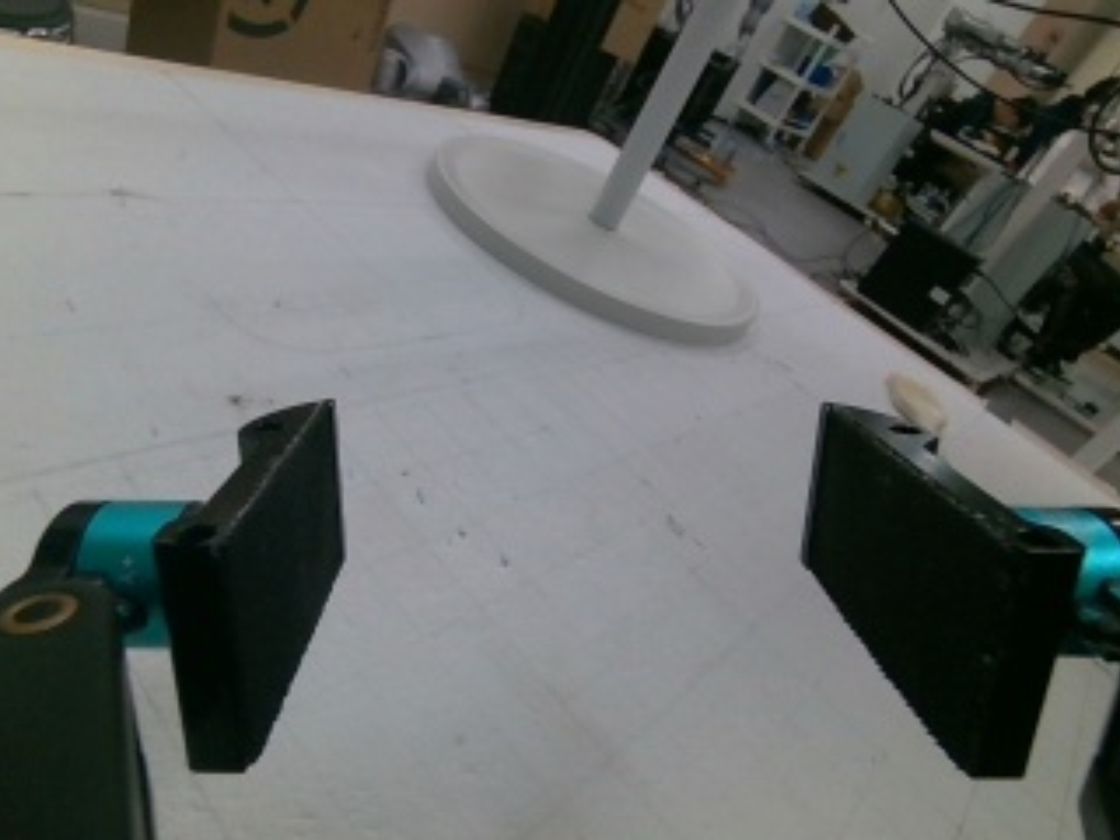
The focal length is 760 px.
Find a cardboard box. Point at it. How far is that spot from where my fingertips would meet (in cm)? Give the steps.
Where the fingertips would meet: at (569, 469), depth ≈ 11.4 cm
Cardboard box: at (285, 40), depth ≈ 169.5 cm
Ahead = object depth − fingertip depth = 169.5 − 11.4 = 158.1 cm
Right of the fingertips ≈ -50.2 cm
Down from the fingertips ≈ -85.7 cm
Distance = √(ahead² + right² + down²) = √(158.1² + (-50.2)² + (-85.7)²) = 186.7 cm
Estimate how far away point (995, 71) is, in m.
3.848
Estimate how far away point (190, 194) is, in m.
0.299
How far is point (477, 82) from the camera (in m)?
3.209
